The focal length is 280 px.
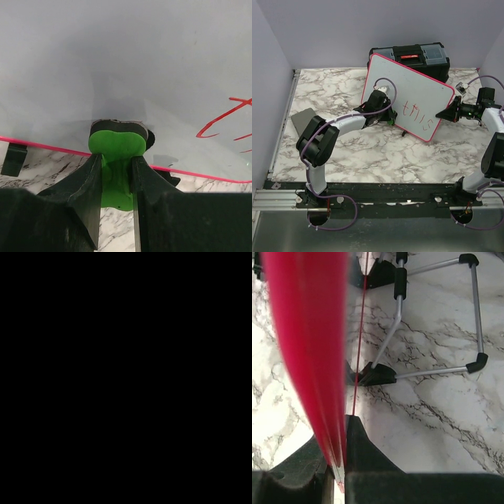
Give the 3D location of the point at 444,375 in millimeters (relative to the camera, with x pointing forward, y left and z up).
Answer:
(313, -72, 3)

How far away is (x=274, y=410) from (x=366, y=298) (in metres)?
0.206

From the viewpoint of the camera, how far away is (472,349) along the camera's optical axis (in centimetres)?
31.2

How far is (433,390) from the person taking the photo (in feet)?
1.018

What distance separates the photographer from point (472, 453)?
27.1cm

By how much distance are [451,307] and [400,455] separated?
0.599ft

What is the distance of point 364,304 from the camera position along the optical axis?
40.0 cm

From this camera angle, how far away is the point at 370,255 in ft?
1.421

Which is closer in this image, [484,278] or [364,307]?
[484,278]

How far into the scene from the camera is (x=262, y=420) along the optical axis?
39.0 centimetres

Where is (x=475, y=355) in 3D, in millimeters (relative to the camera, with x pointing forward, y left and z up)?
(307, -103, 23)

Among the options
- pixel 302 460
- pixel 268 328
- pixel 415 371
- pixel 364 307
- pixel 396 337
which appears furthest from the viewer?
pixel 268 328

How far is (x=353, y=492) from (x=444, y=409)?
0.276m

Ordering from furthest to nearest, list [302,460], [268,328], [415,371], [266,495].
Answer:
[268,328], [415,371], [302,460], [266,495]

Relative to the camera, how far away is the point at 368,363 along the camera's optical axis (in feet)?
1.168

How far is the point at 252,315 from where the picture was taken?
499 millimetres

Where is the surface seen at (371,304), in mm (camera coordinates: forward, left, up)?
(395, 11, 103)

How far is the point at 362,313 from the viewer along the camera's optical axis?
395 millimetres

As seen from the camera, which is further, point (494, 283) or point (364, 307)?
point (364, 307)

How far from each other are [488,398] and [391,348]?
12.8cm

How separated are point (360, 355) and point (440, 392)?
4.62 inches

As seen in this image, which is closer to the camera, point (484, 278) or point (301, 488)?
point (301, 488)

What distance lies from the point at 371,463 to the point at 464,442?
21.4cm
